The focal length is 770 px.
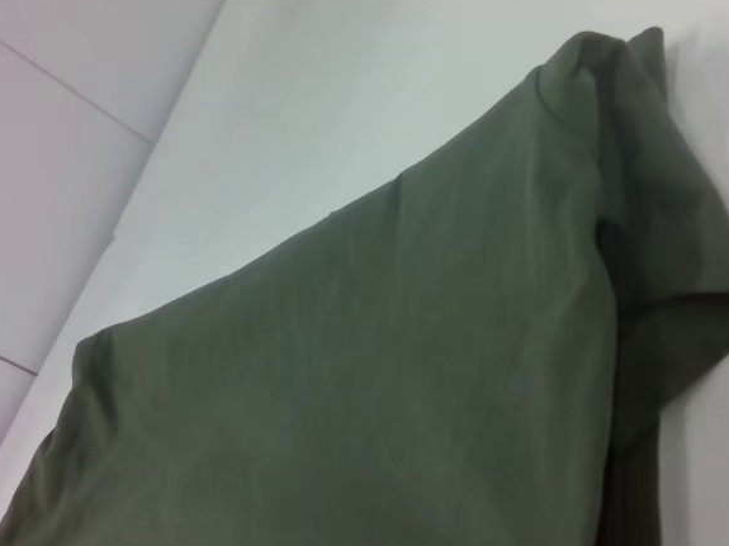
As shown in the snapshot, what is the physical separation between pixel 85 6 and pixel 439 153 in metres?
0.968

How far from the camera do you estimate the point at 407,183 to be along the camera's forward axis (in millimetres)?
380

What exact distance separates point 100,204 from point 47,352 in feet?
0.748

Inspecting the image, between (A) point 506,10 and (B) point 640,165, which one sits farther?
(A) point 506,10

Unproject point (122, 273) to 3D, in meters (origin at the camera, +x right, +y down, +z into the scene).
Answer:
(-0.278, 0.000, 0.888)

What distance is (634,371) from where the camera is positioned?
0.713 ft

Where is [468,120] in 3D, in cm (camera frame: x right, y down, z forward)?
(5.2, -7.6, 38.7)

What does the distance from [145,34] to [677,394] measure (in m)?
1.168

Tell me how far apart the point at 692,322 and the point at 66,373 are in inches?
30.08

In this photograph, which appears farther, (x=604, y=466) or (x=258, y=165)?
(x=258, y=165)

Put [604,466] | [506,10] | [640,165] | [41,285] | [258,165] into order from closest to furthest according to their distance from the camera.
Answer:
[604,466] → [640,165] → [506,10] → [258,165] → [41,285]

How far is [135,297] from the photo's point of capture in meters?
0.779

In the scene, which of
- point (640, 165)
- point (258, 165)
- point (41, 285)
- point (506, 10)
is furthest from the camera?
point (41, 285)

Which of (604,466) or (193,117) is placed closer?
(604,466)

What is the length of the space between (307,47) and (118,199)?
1.613 ft

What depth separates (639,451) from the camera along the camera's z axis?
207 millimetres

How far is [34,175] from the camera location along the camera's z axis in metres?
1.053

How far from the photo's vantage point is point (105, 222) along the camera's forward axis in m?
1.098

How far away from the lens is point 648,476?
20.0 cm

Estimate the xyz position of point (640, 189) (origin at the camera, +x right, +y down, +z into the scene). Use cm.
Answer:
(8.9, -2.7, 25.0)

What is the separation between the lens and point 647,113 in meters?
0.263

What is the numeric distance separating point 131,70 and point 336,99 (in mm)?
704

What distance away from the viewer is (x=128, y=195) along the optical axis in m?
1.129
